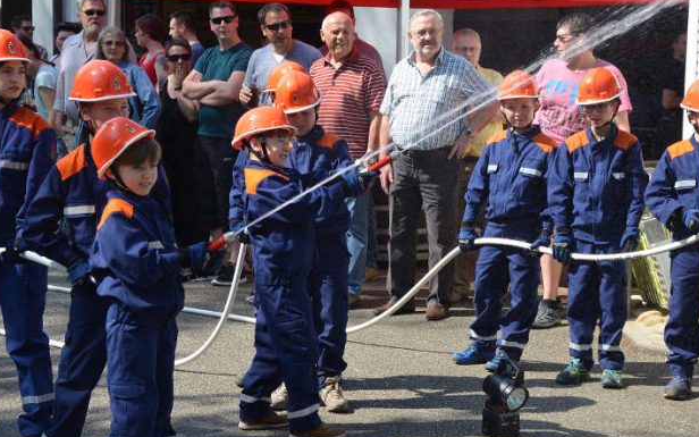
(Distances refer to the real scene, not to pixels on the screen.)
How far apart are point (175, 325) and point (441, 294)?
13.8ft

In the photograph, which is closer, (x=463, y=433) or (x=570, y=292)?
(x=463, y=433)

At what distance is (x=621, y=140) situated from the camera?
764 centimetres

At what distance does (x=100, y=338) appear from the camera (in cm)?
570

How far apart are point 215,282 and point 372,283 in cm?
138

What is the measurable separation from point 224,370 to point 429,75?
2.83m

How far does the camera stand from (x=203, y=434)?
6.53 meters

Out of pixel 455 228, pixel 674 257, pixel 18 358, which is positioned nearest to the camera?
pixel 18 358

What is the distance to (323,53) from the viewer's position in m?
11.2

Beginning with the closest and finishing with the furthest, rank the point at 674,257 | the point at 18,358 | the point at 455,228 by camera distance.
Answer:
1. the point at 18,358
2. the point at 674,257
3. the point at 455,228

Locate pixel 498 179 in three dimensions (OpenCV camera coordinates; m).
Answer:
(0.96, -0.25, 7.95)

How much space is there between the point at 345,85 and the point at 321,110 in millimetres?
273

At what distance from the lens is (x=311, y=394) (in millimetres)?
6362

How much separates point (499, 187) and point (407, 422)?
6.13 ft

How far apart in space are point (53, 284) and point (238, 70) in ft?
8.21

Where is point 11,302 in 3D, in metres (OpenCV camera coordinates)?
(-1.68, 0.42, 6.17)

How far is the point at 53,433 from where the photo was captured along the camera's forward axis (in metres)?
5.81

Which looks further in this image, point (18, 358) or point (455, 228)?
point (455, 228)

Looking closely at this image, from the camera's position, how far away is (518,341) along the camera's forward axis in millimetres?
7757

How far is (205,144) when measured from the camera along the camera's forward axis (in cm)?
1088

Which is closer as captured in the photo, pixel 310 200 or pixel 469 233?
pixel 310 200

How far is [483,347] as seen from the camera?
319 inches

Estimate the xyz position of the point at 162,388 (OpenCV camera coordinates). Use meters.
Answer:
(-0.83, 0.76, 5.52)
